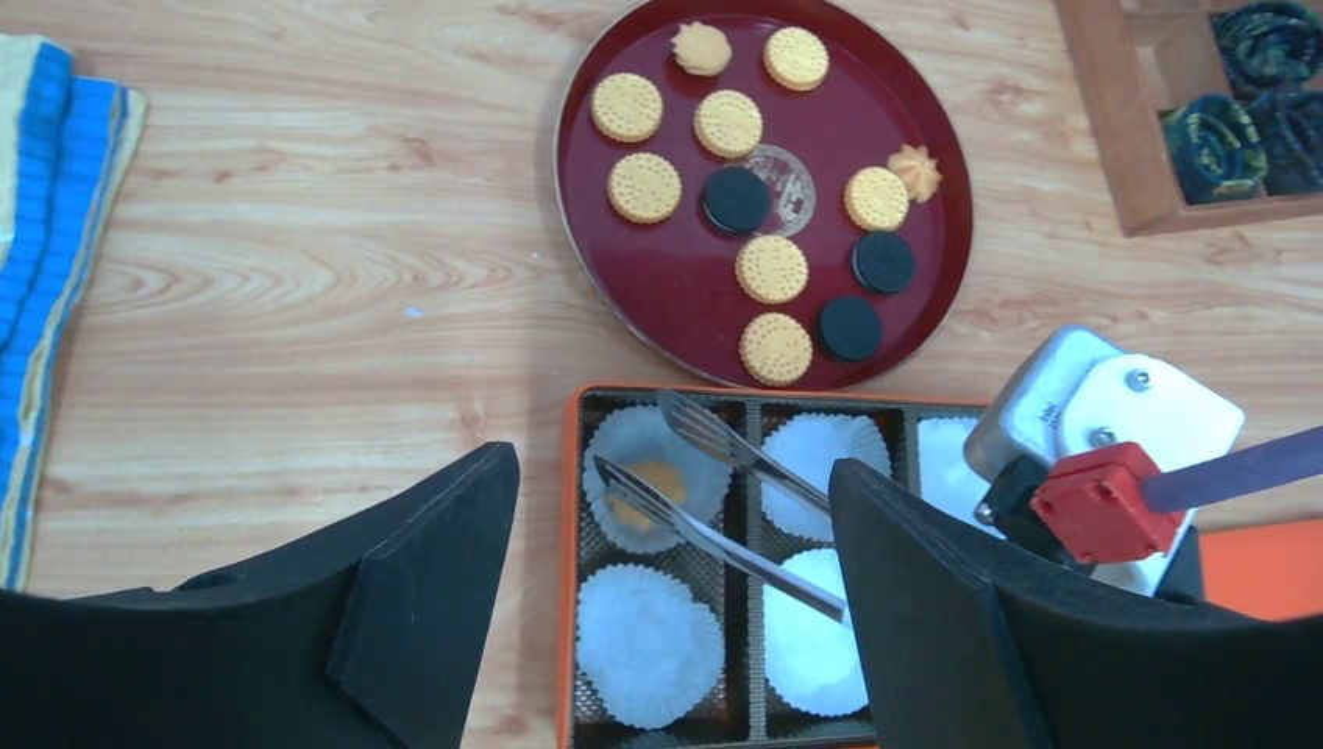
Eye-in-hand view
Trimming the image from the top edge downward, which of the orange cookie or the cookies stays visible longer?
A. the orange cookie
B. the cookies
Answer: A
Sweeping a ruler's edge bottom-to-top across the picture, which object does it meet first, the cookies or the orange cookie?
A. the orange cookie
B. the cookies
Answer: A
